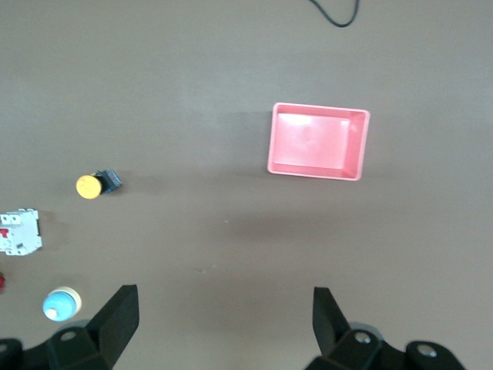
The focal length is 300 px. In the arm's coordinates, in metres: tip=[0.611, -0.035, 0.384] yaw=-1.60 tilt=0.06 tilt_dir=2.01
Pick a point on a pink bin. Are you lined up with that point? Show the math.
Pink bin: pixel (317, 142)
Where the gripper would land: (251, 188)
Gap right in the picture: about 0.118 m
Gap up in the picture: about 0.083 m
Picture right, in the arm's axes = (cos(yaw), sin(yaw)) = (cos(-1.60), sin(-1.60)) = (-0.029, -1.000)
Picture up, in the arm's axes = (-sin(yaw), cos(yaw)) = (1.000, -0.029)
Move = gap right * picture right + gap up * picture up = 0.118 * (-0.029, -1.000) + 0.083 * (1.000, -0.029) = (0.080, -0.120) m
New position = tip + move = (0.611, -0.035) + (0.080, -0.120) = (0.691, -0.155) m
Distance to move = sqrt(0.080^2 + (-0.120)^2) = 0.144 m
Lined up (within 0.02 m)? 0.144 >= 0.02, so no
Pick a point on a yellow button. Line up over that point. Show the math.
Yellow button: pixel (88, 185)
Where the gripper would land: (251, 188)
Gap right in the picture: about -0.258 m
Gap up in the picture: about 0.019 m
Picture right, in the arm's axes = (cos(yaw), sin(yaw)) = (cos(-1.60), sin(-1.60)) = (-0.029, -1.000)
Picture up, in the arm's axes = (-sin(yaw), cos(yaw)) = (1.000, -0.029)
Move = gap right * picture right + gap up * picture up = -0.258 * (-0.029, -1.000) + 0.019 * (1.000, -0.029) = (0.026, 0.257) m
New position = tip + move = (0.611, -0.035) + (0.026, 0.257) = (0.637, 0.222) m
Distance to move = sqrt(0.026^2 + 0.257^2) = 0.258 m
Already lined up (within 0.02 m)? 0.258 >= 0.02, so no
